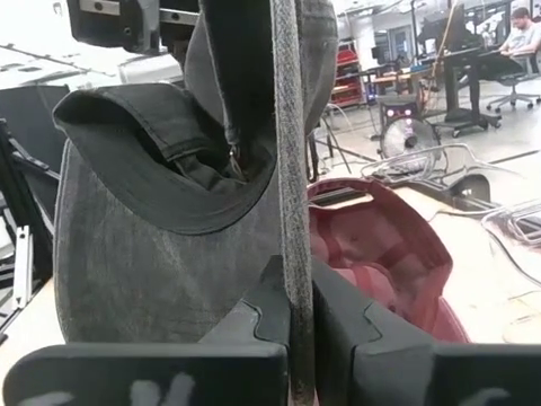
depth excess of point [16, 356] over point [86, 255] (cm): 27.3
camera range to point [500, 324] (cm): 34.3
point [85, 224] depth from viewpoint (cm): 17.6
